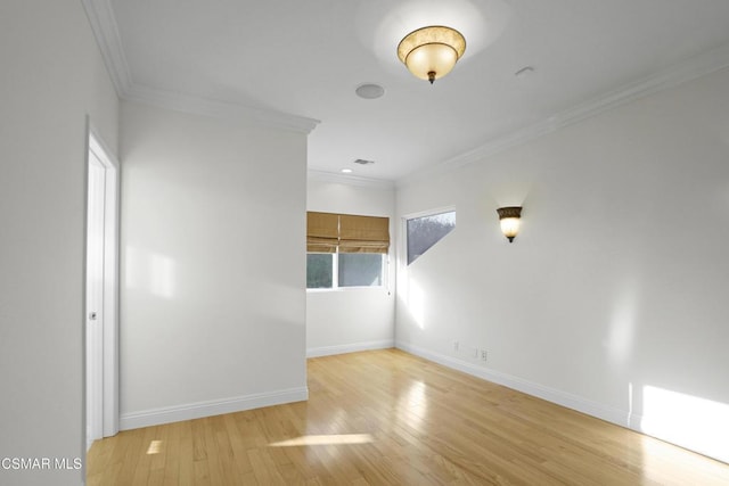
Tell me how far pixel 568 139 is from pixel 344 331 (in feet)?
12.3

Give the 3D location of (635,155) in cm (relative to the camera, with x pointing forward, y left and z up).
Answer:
(291, -214, 70)

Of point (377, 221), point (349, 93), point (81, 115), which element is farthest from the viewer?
point (377, 221)

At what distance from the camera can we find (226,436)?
2.76 meters

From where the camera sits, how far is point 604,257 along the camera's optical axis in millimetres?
3094

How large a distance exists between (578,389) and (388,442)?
5.90 feet

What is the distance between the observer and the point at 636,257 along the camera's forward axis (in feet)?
9.46

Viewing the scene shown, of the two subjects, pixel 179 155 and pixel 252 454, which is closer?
pixel 252 454

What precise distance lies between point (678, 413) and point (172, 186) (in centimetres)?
420

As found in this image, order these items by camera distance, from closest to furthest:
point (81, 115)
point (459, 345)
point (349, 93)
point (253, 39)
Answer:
point (81, 115)
point (253, 39)
point (349, 93)
point (459, 345)

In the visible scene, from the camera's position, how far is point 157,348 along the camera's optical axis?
116 inches

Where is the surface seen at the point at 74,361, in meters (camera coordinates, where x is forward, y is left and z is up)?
(1.73, 1.37, -0.56)

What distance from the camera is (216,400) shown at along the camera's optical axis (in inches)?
124

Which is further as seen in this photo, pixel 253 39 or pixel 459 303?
pixel 459 303

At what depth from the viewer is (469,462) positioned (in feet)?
7.91

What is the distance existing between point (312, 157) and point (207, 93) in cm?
181

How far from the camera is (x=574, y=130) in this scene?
3.34m

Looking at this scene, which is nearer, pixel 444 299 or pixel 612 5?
pixel 612 5

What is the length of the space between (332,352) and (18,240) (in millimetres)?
4439

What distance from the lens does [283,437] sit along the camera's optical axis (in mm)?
2750

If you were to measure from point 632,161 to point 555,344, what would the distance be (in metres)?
1.72

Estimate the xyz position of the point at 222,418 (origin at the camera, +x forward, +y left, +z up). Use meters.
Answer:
(3.08, 1.19, -1.47)

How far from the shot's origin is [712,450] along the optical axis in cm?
244
